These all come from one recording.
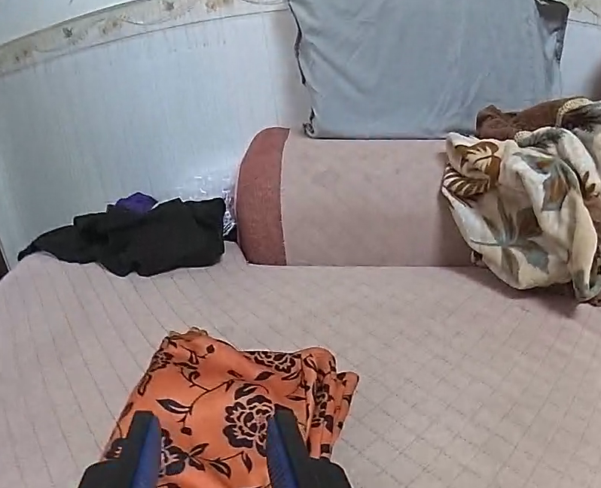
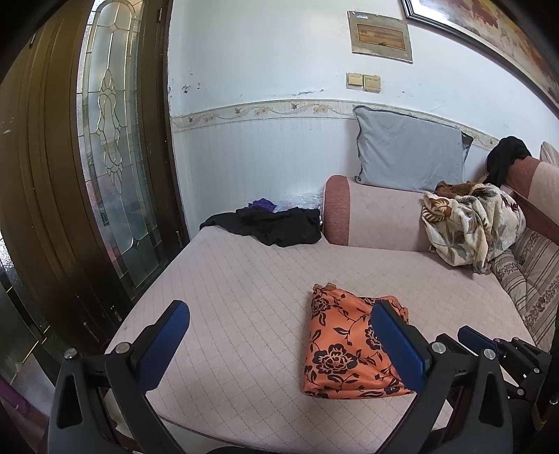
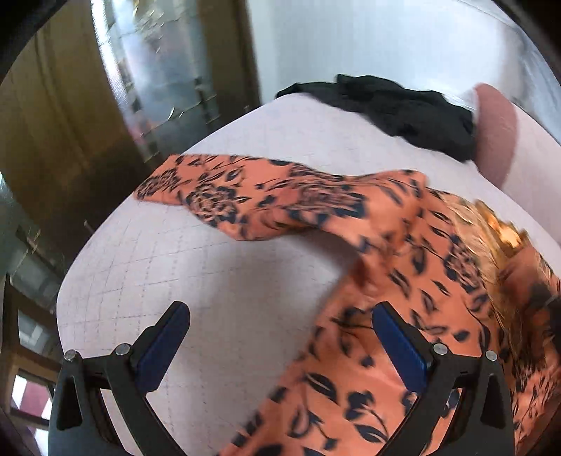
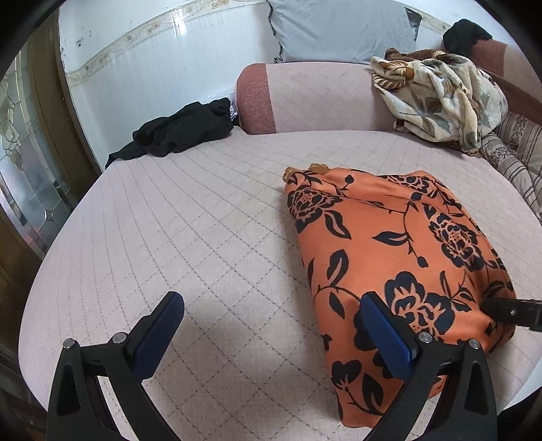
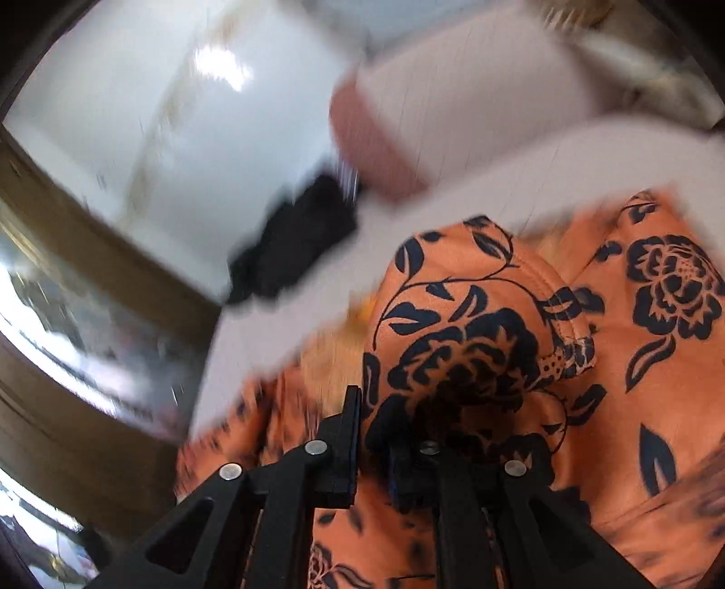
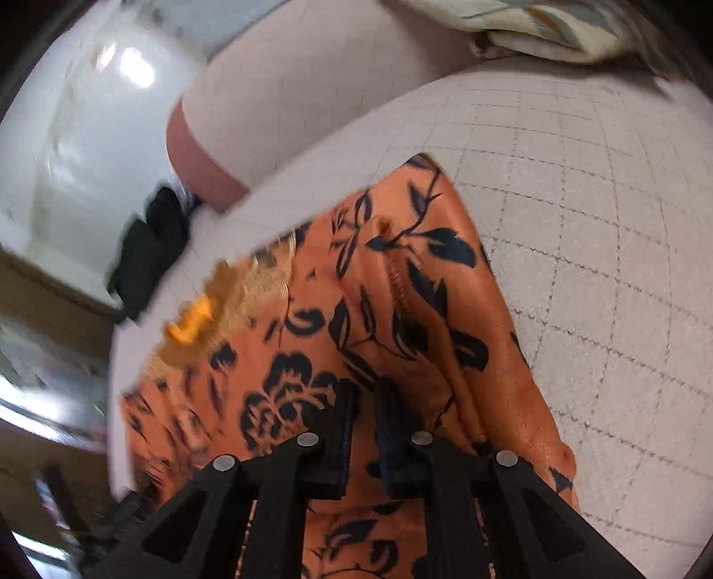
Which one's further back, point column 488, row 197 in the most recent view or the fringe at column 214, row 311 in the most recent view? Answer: fringe at column 214, row 311 in the most recent view
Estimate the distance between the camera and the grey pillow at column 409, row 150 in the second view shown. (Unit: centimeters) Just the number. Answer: 74.3
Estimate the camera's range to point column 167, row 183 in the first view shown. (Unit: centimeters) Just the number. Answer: 116.3
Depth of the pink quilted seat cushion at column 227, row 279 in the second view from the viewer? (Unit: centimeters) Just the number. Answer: 60.9
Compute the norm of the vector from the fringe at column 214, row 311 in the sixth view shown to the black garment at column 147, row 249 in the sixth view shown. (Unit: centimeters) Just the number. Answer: 24.7
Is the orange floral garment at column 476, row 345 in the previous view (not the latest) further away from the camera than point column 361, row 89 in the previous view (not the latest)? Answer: no
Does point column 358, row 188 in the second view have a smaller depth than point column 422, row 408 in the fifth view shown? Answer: no
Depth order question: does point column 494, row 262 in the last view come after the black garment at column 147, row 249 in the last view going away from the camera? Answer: no
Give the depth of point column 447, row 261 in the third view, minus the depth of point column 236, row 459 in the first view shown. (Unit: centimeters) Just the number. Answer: -22.1
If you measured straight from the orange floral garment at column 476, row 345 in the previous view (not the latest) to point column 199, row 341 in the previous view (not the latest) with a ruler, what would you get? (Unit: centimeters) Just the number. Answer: 101.0
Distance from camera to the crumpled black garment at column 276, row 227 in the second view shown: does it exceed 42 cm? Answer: yes
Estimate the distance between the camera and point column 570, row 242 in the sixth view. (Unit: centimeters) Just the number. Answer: 9.7
